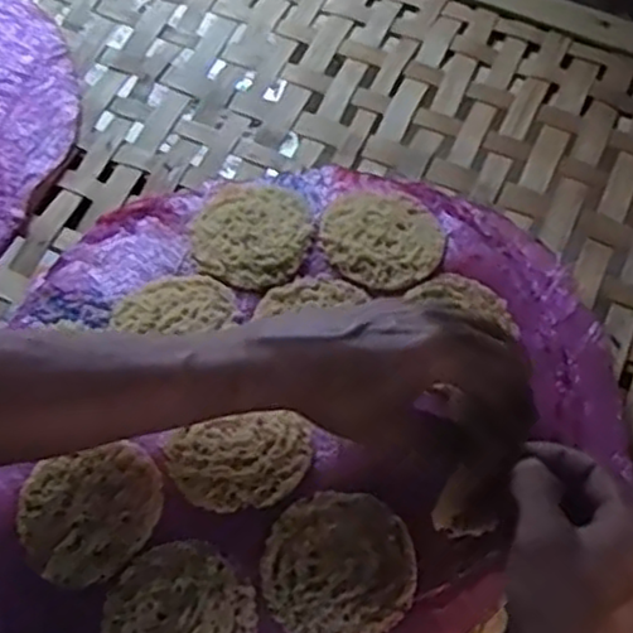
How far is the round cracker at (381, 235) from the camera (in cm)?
55.5
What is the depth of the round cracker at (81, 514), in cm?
46.5
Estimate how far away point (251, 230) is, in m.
0.551
